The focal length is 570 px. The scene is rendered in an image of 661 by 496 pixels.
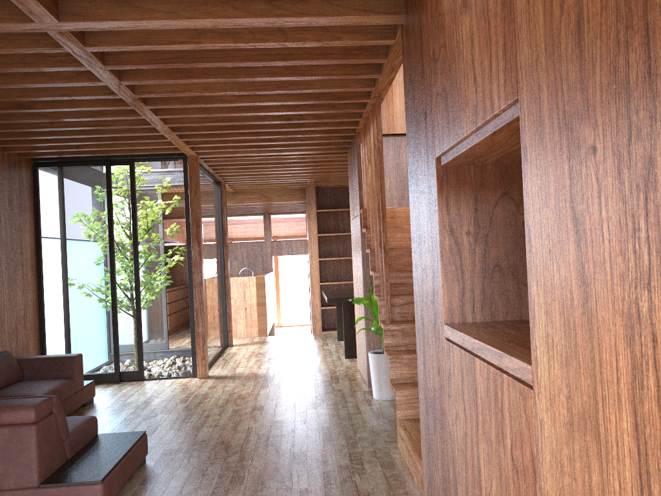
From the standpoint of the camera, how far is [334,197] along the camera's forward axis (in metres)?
9.30

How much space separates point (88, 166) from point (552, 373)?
5639 millimetres

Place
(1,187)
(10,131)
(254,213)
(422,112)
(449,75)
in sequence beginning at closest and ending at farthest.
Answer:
(449,75)
(422,112)
(10,131)
(1,187)
(254,213)

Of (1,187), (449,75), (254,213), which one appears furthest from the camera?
(254,213)

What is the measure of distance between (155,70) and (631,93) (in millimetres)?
3086

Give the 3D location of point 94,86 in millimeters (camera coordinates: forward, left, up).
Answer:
(3679, 1577, 1061)

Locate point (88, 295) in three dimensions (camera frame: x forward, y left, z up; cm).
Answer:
(584, 256, -45)

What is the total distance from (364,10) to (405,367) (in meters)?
2.18

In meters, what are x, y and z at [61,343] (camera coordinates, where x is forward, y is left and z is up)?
(5.82, 2.84, -0.93)

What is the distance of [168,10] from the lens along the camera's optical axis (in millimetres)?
2583

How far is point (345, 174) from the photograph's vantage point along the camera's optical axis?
7909 millimetres

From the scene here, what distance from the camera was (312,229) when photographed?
29.1ft

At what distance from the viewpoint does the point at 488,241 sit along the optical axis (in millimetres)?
2223

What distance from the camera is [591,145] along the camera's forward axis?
1034 mm

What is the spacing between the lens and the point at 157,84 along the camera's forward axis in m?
3.71

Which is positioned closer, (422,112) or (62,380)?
(422,112)

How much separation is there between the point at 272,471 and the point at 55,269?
3.76 meters

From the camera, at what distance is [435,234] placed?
227 cm

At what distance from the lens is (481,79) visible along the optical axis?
162 cm

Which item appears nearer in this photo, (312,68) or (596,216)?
(596,216)

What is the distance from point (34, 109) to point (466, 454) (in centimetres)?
361

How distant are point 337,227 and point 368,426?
18.3ft

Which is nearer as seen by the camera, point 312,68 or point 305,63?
point 305,63
